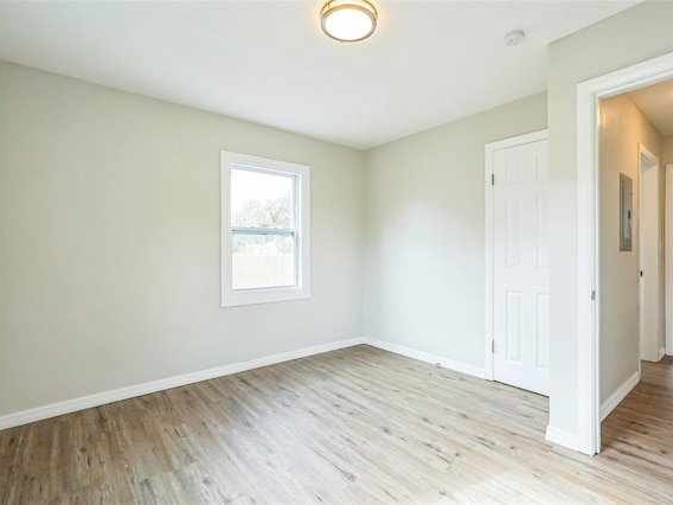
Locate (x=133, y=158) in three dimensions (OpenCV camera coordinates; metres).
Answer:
(-1.78, -0.83, 3.16)

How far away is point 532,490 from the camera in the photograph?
178 centimetres

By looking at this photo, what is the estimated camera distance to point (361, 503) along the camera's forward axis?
1.74m

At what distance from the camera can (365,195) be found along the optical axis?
4.84m

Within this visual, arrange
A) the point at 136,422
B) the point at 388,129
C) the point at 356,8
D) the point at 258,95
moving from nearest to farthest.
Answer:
the point at 356,8
the point at 136,422
the point at 258,95
the point at 388,129

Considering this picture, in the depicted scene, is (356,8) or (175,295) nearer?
(356,8)

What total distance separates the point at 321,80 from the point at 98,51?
157cm

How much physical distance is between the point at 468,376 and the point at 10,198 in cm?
414

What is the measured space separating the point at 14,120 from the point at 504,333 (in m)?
4.37

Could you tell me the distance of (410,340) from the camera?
4.20 m

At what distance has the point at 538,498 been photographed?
5.64 ft

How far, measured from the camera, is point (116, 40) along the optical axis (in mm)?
2372

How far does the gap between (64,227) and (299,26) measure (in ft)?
7.74

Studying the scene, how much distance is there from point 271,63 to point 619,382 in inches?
149

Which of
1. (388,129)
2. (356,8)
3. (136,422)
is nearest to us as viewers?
(356,8)

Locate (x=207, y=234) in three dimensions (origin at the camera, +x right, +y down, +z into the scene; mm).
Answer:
(-1281, -184, 3565)

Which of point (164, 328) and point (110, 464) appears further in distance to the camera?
point (164, 328)

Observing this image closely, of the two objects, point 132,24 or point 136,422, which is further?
point 136,422

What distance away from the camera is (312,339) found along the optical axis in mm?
4342

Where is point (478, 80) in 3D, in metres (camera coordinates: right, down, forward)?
(1.16, -1.40, 2.79)

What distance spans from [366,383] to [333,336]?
125 cm

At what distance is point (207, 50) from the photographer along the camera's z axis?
8.03ft

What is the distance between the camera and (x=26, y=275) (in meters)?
2.71
